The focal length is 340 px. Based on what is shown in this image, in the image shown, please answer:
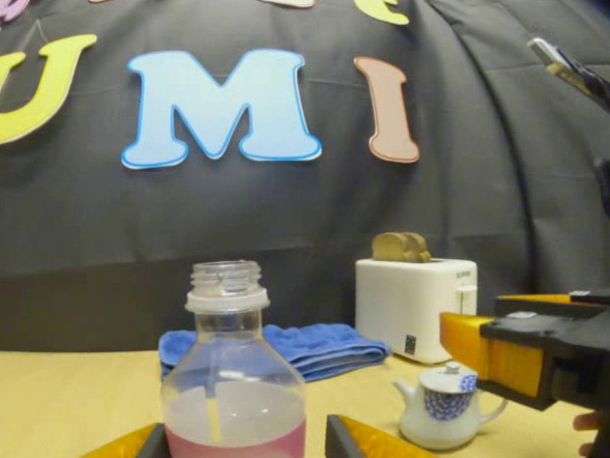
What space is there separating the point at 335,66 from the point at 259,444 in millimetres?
796

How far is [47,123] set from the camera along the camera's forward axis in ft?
1.619

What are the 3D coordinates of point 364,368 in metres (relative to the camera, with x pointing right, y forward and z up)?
(0.101, 0.470, -0.239)

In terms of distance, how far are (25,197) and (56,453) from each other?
53.0 centimetres

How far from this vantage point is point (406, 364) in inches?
18.98

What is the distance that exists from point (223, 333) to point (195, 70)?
2.160ft

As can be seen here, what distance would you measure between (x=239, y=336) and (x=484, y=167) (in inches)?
34.91

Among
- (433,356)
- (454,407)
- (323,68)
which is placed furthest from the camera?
(323,68)

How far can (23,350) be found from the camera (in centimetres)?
43.7

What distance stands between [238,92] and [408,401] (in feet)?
2.111

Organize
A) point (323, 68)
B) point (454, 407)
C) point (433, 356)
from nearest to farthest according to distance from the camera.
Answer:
point (454, 407), point (433, 356), point (323, 68)

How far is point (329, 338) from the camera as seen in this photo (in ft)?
1.753

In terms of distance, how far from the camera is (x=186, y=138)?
571 mm

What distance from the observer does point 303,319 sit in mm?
611

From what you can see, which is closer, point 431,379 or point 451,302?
point 431,379

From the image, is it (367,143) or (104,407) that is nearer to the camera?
(104,407)

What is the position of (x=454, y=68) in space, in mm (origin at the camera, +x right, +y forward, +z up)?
(480, 828, 568)

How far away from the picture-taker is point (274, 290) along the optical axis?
1.951 ft

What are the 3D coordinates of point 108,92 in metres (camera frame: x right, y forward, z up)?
(-0.371, 0.538, 0.339)

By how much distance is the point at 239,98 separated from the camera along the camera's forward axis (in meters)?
0.608

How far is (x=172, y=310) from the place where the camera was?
540mm

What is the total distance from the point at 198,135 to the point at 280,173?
17.3 cm

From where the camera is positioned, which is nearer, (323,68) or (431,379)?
(431,379)
